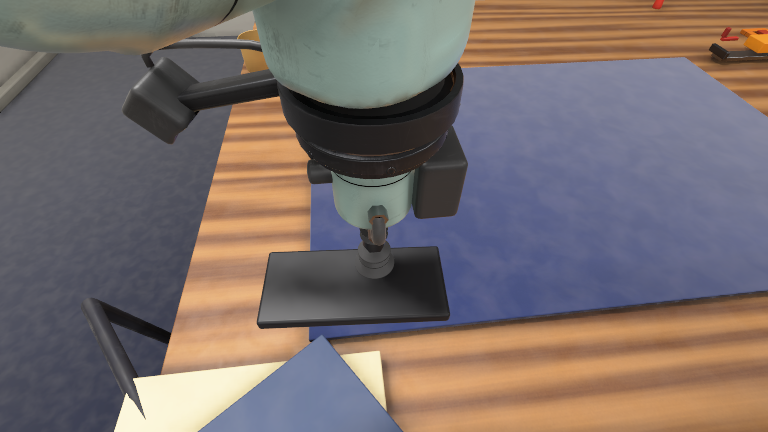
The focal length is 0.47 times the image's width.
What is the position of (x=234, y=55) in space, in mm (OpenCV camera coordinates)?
(-1015, -1089, 2550)

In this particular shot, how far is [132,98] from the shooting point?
0.148m

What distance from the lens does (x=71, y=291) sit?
134.4cm

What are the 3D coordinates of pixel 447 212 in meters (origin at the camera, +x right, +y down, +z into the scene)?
(0.031, -0.002, 0.184)

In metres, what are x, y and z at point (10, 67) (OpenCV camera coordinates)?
(-2.220, -0.882, 2.233)

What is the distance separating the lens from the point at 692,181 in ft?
2.146

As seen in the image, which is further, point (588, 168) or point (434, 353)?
point (588, 168)

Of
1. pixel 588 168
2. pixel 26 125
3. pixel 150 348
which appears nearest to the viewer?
pixel 588 168

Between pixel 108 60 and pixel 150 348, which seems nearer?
pixel 150 348

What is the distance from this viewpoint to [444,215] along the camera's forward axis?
18.6 cm

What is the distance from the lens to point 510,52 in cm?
100.3

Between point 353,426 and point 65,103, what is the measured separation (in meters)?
2.653

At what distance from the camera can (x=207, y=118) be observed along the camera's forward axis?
2059mm

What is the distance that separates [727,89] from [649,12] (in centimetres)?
49.7

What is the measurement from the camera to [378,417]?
1.241 feet

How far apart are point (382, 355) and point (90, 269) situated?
1.449 meters

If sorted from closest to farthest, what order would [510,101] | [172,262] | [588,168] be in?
1. [588,168]
2. [510,101]
3. [172,262]

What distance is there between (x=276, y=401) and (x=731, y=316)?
1.926ft

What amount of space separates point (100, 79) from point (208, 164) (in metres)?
1.201

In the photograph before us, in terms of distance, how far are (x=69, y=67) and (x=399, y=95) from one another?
3.203m

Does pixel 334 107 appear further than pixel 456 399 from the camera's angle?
No

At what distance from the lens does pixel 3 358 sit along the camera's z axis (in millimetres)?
1185

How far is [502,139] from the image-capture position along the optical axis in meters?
0.727
